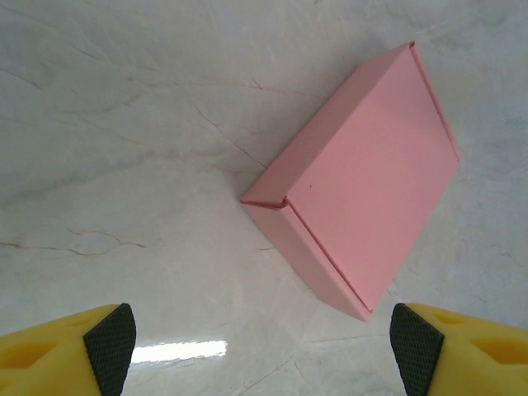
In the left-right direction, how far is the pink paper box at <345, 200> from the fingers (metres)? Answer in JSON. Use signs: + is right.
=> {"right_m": 0.047}
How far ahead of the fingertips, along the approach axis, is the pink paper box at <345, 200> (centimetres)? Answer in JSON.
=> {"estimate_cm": 9.3}
